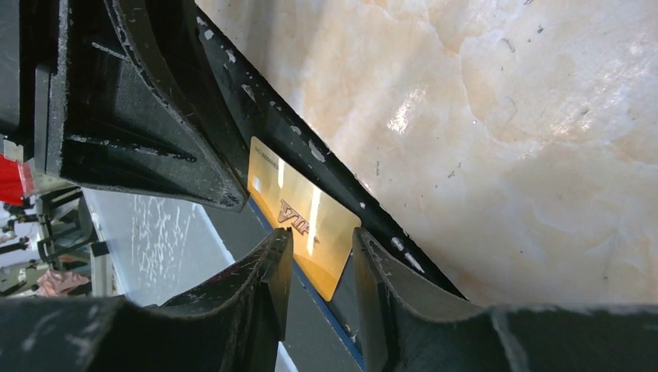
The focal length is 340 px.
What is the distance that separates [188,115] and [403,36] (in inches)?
3.64

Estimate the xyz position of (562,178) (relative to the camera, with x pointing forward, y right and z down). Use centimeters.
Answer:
(9.1, 6.4, -0.3)

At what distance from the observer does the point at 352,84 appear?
14.0cm

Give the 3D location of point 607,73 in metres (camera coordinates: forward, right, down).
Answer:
(0.081, 0.068, -0.028)

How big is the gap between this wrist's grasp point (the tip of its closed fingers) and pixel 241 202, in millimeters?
49

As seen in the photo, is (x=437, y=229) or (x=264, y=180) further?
(x=264, y=180)

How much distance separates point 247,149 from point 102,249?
55.5 cm

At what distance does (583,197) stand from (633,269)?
2.1 centimetres

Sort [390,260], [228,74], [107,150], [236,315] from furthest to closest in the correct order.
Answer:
[228,74] > [107,150] > [390,260] > [236,315]

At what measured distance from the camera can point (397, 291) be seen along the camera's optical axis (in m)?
0.080

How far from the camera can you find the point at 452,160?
0.372ft

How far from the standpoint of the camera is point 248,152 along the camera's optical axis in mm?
198

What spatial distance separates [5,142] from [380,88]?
0.143m

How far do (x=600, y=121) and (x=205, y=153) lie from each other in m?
0.142

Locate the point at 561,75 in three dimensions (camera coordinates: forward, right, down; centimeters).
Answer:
(8.7, 6.1, -3.0)

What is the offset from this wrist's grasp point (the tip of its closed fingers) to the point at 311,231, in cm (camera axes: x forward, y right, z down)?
(2.1, -0.5, 0.1)

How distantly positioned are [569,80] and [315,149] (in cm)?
10.3

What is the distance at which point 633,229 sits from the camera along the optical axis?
0.082m

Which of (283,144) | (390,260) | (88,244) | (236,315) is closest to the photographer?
(236,315)

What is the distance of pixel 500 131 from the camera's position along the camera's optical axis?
0.331ft

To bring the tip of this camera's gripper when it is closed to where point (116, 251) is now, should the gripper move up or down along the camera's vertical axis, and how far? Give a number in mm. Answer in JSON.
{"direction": "down", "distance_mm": 86}

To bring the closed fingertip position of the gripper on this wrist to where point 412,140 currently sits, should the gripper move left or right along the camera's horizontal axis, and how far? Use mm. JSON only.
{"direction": "right", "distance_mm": 35}

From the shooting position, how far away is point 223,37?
0.695ft

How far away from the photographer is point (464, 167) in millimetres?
111

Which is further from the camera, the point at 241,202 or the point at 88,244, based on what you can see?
the point at 88,244

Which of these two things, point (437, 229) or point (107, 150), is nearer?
point (437, 229)

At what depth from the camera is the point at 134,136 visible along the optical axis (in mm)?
146
